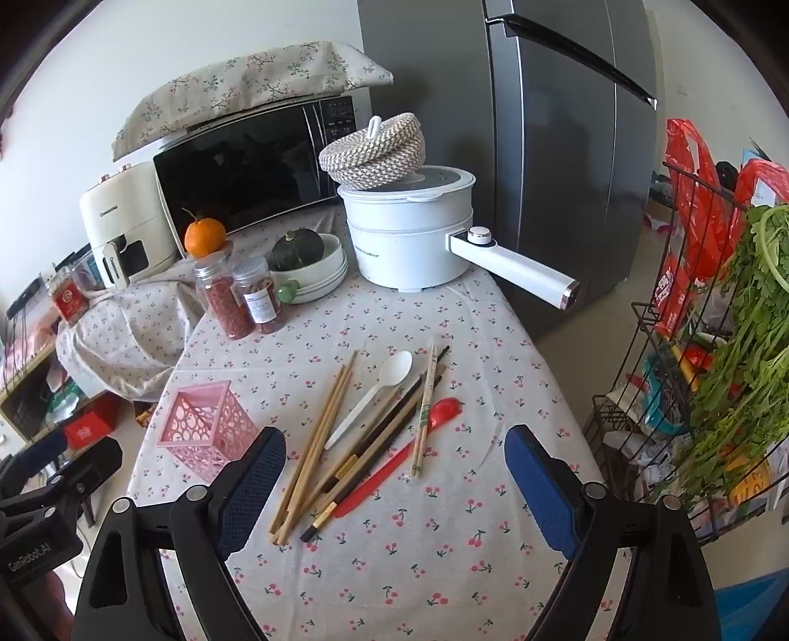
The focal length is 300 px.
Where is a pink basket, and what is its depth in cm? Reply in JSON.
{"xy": [220, 435], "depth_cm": 23.4}
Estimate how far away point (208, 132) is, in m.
0.402
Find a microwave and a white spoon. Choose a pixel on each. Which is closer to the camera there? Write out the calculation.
Microwave: pixel (247, 167), depth ≈ 49.7 cm
White spoon: pixel (395, 368), depth ≈ 38.9 cm
Depths: 38.9 < 49.7
Answer: white spoon
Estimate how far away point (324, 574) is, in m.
0.214
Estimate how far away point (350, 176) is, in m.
0.391
